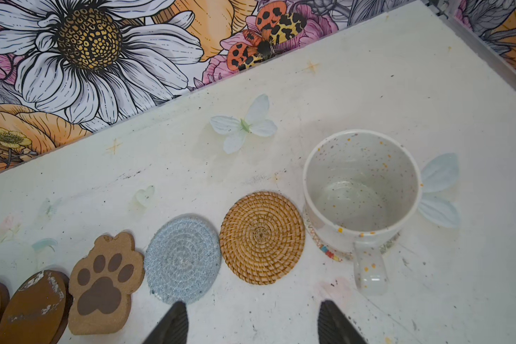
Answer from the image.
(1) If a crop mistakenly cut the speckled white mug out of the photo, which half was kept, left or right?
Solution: Left
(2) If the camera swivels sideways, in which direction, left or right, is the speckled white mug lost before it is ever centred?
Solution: Left
